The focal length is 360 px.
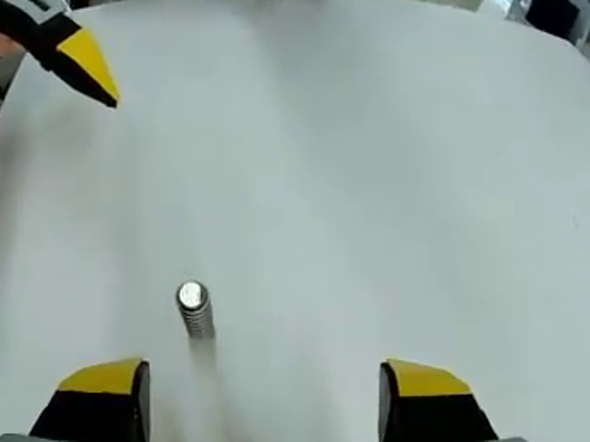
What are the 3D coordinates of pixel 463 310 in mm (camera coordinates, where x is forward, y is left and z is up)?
(240, -126, -66)

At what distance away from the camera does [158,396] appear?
0.178m

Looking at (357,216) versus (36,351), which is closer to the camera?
(36,351)

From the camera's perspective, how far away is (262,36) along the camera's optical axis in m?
0.387

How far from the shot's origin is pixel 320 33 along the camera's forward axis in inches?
16.25

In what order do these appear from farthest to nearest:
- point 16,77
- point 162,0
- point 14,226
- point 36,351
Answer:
point 162,0 → point 16,77 → point 14,226 → point 36,351

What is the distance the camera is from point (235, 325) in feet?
0.688

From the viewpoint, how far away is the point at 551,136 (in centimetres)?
39.9

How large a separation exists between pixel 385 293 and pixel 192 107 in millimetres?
224

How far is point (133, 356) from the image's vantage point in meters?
0.186

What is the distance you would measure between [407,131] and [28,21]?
1.058 feet

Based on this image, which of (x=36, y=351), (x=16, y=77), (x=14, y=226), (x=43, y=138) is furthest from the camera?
(x=16, y=77)

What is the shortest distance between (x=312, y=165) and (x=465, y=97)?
0.249 m

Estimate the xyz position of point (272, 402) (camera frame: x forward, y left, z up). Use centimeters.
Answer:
(18.9, 1.0, -10.5)

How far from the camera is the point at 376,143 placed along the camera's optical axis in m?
0.315

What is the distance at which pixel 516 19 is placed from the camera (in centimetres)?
301.2

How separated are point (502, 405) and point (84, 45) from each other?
35.0 cm

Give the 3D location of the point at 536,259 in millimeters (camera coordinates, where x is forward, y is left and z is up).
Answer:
(279, -226, -37)

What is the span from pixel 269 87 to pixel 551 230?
0.325 m

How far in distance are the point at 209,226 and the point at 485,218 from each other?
0.235 m

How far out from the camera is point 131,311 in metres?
0.201

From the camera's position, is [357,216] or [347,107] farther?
[347,107]
